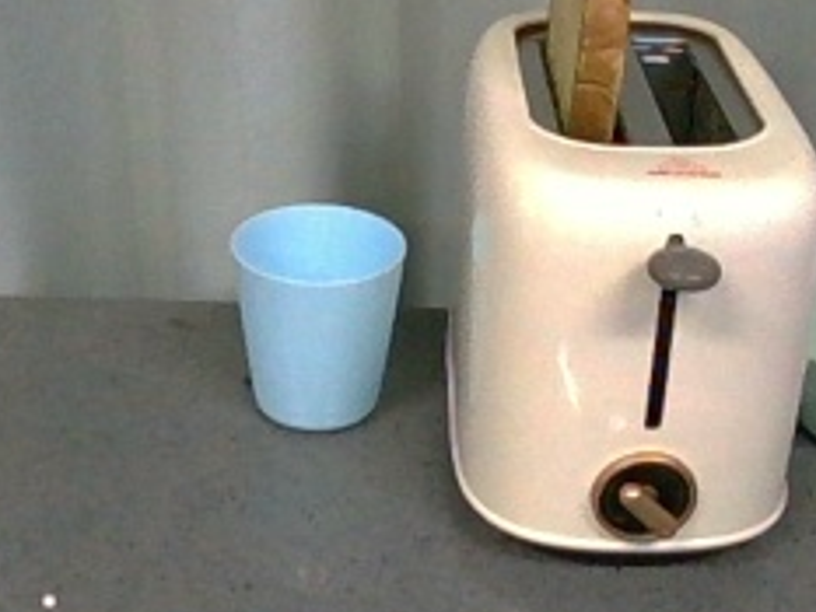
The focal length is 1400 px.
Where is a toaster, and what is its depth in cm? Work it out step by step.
Location: (632, 316)
Endpoints: (464, 272), (814, 297)
Size in pixels = √((814 − 464)² + (297 − 272)²) = 351 px
Real size ≈ 12.6 cm
Depth = focal length × real size ÷ size in pixels = 1400 × 12.6 ÷ 351 = 50.3 cm
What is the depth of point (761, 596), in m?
0.550
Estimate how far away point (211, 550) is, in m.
0.565
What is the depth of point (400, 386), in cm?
68.1
